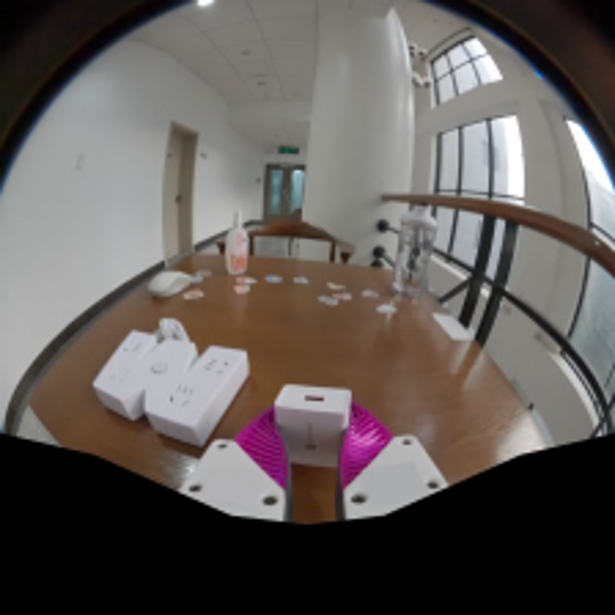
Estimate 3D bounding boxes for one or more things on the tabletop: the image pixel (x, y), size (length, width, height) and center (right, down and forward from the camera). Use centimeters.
white power strip: [190, 407]; [10.7, 6.3, 3.4]; [-10.1, 8.1, 19.6] cm

